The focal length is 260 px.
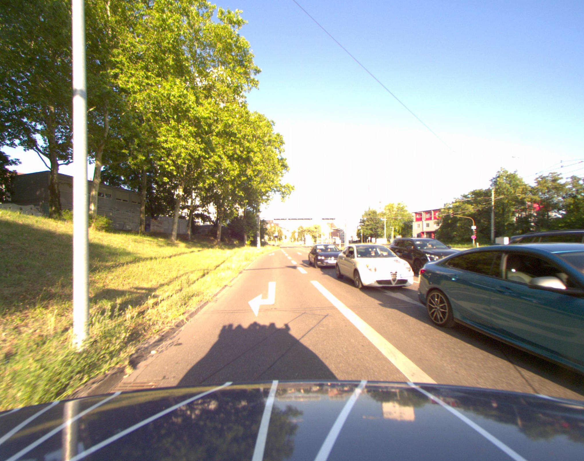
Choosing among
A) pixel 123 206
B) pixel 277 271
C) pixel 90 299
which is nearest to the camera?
pixel 90 299

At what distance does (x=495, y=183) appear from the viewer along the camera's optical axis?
54.9 metres

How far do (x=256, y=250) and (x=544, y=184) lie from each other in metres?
45.9

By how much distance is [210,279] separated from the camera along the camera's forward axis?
11629 millimetres

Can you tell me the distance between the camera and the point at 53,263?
7806 mm

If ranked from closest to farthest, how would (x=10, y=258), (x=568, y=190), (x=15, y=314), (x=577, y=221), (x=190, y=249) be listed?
(x=15, y=314), (x=10, y=258), (x=190, y=249), (x=577, y=221), (x=568, y=190)

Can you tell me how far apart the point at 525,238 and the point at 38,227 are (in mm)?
61619

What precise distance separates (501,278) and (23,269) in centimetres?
1011

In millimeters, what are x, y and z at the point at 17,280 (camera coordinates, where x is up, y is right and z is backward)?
(-1192, -6614, -5784)

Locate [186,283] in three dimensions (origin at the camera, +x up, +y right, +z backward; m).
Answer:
(-1.85, -3.68, -8.70)

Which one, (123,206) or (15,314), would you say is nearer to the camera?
(15,314)

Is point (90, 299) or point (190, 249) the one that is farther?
point (190, 249)

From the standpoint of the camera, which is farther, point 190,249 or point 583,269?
point 190,249

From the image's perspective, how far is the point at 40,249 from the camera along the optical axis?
8.86 metres

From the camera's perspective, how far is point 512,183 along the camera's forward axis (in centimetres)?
5277

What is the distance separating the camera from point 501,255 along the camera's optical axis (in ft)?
13.8

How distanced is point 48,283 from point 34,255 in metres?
2.89

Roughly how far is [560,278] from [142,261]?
1311 centimetres

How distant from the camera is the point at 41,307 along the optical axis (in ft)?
15.9

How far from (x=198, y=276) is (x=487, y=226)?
211 feet

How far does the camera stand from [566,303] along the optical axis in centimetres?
267

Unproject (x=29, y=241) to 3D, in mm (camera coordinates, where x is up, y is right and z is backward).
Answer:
(-431, -9906, -9217)

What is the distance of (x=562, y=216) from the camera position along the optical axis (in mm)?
39958
